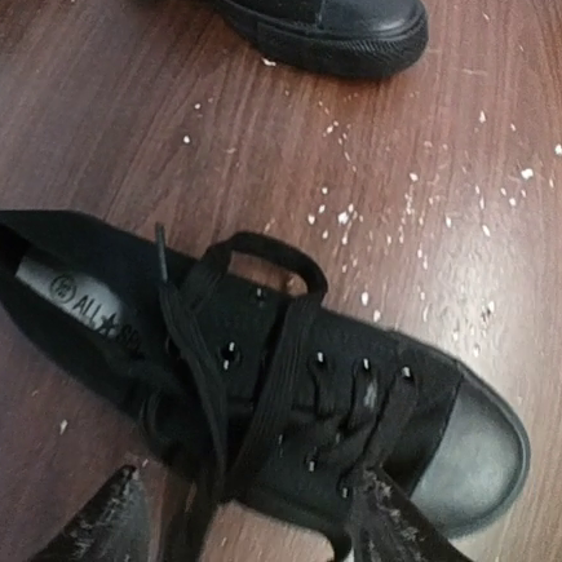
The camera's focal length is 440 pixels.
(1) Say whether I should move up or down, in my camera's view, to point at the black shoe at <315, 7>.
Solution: up
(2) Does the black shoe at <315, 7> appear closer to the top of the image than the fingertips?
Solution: yes
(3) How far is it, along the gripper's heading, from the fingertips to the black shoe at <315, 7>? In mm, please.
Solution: approx. 165 millimetres
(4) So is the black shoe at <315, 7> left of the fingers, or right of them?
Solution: right
